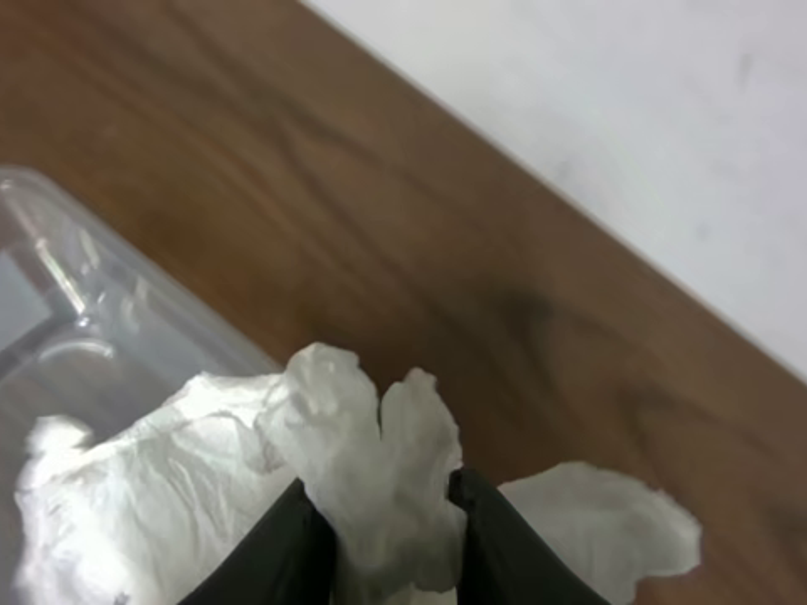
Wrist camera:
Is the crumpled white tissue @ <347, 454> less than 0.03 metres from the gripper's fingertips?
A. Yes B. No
A

